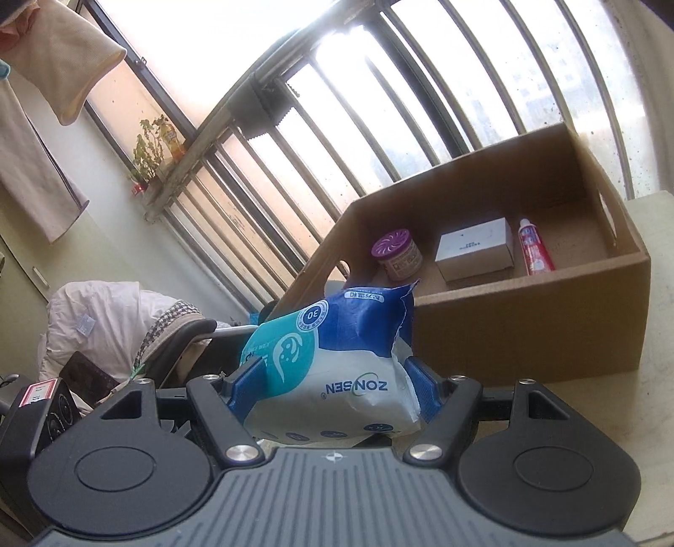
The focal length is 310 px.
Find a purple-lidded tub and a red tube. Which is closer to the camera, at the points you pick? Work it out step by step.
Purple-lidded tub: at (398, 254), depth ~ 43.2 cm
Red tube: at (535, 248), depth ~ 28.7 cm
Compare the depths: 28.7 < 43.2
Closer: red tube
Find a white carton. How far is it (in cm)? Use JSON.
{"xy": [473, 248], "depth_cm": 33.8}
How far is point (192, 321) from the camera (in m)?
0.541
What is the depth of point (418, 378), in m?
0.106
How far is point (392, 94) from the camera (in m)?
0.644
